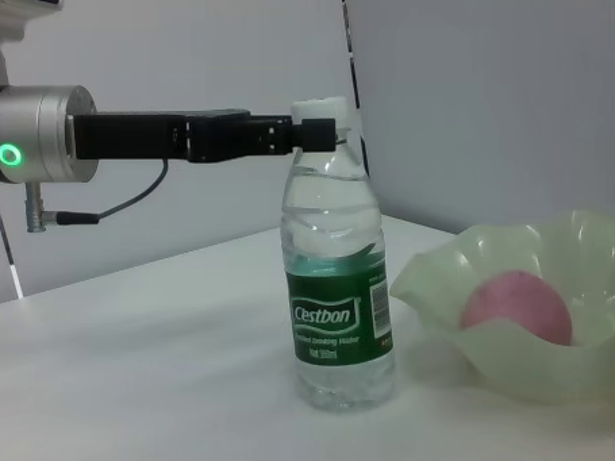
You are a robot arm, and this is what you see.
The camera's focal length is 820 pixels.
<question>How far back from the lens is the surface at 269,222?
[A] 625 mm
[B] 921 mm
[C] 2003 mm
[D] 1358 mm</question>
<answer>B</answer>
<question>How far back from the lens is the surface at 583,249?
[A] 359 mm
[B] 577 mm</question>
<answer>B</answer>
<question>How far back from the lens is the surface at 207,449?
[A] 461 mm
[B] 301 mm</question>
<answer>A</answer>
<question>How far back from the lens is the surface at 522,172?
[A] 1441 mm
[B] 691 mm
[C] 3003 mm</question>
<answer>B</answer>
